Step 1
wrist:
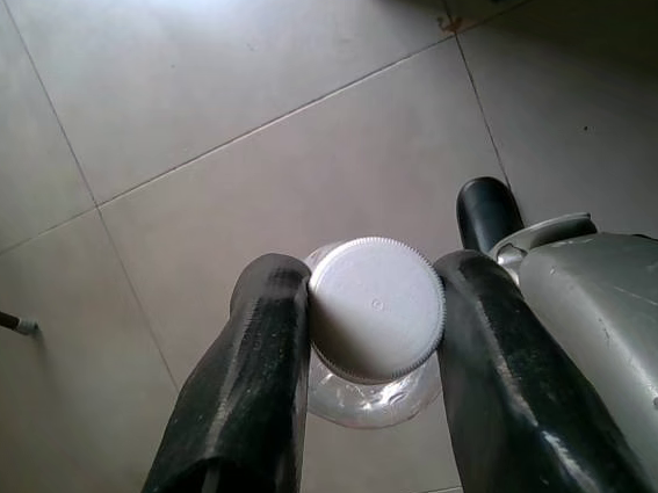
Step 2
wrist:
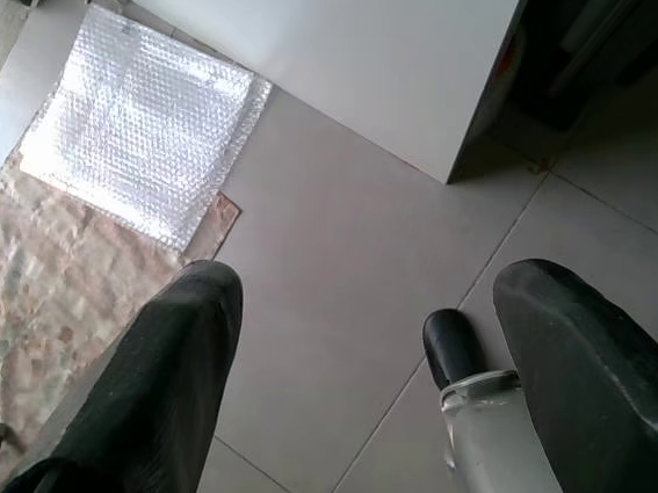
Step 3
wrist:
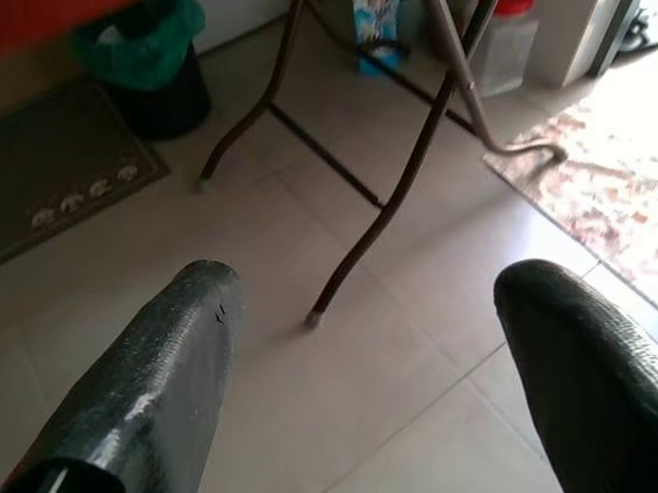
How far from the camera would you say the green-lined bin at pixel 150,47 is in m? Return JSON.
{"result_m": 0.907}
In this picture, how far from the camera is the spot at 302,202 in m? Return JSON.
{"result_m": 0.933}
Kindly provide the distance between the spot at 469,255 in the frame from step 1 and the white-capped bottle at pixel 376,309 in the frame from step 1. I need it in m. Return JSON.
{"result_m": 0.024}
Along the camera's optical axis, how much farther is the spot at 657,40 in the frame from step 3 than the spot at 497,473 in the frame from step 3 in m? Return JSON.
{"result_m": 0.497}
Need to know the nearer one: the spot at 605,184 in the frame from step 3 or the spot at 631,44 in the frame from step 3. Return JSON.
{"result": "spot at 605,184 in the frame from step 3"}
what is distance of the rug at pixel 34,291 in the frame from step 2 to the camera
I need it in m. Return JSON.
{"result_m": 0.752}
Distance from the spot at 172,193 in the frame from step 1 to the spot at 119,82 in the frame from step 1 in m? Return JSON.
{"result_m": 0.172}
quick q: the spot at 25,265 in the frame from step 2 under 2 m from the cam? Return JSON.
{"result": true}
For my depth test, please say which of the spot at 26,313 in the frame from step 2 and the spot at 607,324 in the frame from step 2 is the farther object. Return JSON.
{"result": "spot at 26,313 in the frame from step 2"}
